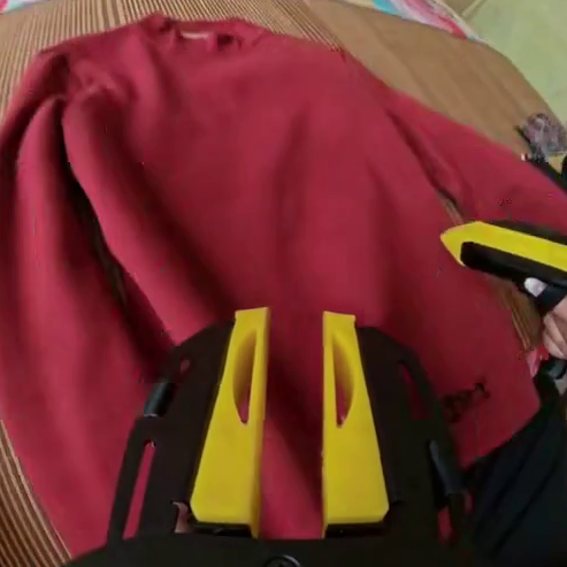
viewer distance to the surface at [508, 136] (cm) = 57.7
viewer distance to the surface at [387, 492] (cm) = 6.0
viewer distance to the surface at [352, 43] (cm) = 51.7
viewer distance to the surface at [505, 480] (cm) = 31.5
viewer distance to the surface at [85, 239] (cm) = 21.3
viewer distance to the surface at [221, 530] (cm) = 5.4
